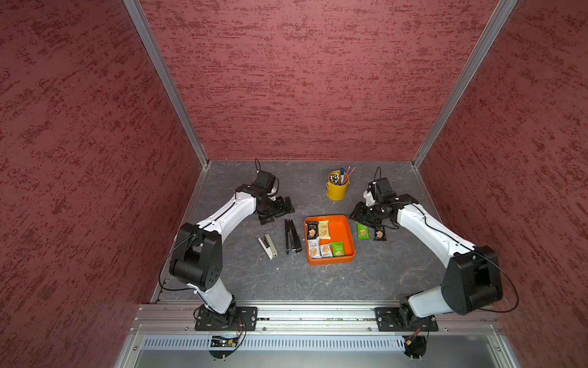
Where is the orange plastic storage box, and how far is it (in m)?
(329, 238), 0.940 m
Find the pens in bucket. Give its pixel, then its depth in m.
(341, 178), 1.045 m
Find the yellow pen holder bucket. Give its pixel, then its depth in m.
(335, 192), 1.041 m
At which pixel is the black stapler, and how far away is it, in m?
(293, 243), 0.913 m
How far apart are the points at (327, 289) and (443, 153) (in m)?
0.825
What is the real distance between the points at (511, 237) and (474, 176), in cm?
25.1
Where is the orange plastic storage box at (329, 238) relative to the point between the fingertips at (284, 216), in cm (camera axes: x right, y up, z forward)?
18.9, -9.9, 4.4
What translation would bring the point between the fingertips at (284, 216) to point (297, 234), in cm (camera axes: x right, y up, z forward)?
5.4, -8.3, 4.6
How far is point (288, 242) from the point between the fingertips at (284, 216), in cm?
11.1
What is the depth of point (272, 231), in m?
0.965
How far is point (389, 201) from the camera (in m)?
0.622
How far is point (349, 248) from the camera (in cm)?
92.0
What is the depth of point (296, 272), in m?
0.859
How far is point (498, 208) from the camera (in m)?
0.757
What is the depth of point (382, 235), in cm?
94.5
